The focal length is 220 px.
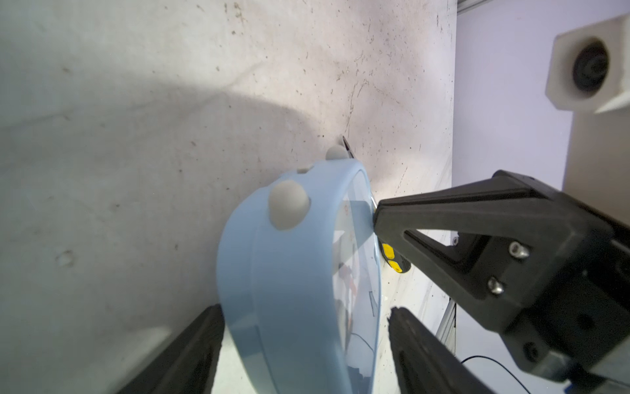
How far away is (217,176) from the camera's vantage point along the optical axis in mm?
98

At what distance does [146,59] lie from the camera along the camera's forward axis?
0.076 meters

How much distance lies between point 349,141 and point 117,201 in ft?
0.489

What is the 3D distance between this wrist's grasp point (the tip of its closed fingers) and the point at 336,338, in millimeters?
29

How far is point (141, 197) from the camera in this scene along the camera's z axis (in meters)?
0.078

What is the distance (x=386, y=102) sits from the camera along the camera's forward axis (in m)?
0.231

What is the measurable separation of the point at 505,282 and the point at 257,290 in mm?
121

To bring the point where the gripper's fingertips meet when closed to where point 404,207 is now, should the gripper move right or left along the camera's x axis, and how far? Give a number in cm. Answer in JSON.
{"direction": "right", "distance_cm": 5.4}

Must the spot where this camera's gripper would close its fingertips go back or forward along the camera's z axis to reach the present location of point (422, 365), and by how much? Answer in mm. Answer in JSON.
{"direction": "back", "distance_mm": 25}

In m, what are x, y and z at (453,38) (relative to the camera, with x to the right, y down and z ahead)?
(0.318, -0.323, 0.490)

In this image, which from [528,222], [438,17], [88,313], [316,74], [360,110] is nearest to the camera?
[88,313]

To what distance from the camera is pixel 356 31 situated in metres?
0.180

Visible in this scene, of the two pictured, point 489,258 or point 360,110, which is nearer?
point 489,258

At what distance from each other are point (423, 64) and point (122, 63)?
1.212 ft

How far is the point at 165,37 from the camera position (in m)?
0.080

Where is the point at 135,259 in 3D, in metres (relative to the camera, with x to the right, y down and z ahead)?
(-0.061, 0.021, 0.077)

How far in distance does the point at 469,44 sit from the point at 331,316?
726mm

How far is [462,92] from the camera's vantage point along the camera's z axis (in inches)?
22.01

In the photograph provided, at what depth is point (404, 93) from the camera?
27.1 centimetres

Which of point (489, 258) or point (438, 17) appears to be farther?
point (438, 17)

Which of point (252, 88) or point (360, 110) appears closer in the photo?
point (252, 88)

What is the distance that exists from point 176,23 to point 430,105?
1.249 feet

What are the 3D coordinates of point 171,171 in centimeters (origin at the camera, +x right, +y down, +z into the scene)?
(-5.2, -0.8, 8.4)

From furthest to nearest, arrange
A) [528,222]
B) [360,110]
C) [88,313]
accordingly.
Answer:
1. [360,110]
2. [528,222]
3. [88,313]

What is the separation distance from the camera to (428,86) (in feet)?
1.146

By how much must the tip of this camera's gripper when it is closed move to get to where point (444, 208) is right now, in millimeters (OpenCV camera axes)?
(71, -43, 21)

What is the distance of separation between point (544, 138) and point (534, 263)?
56.1 centimetres
